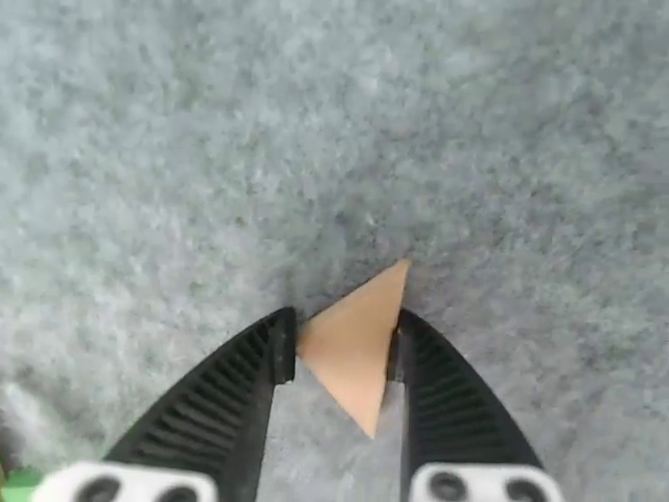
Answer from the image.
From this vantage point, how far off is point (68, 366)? It's 0.124 metres away.
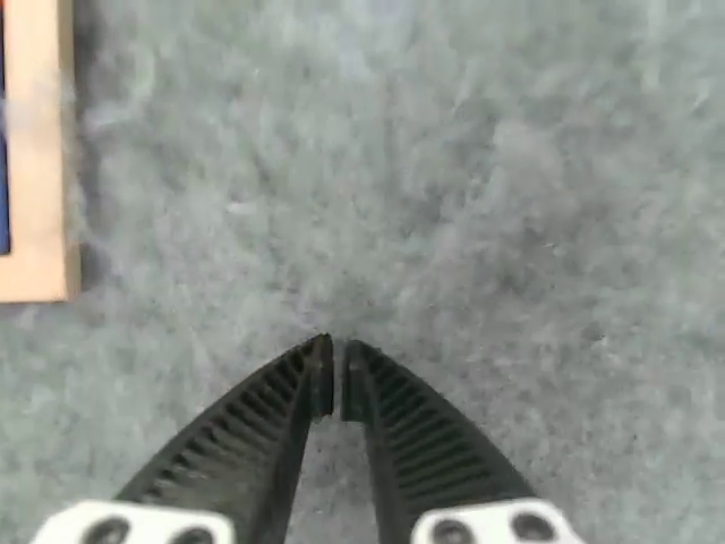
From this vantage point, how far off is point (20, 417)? It's 0.113 metres away.
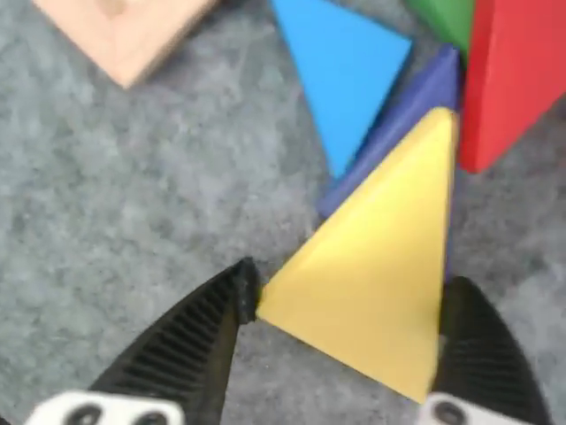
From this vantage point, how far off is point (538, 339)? It's 0.128 metres away.
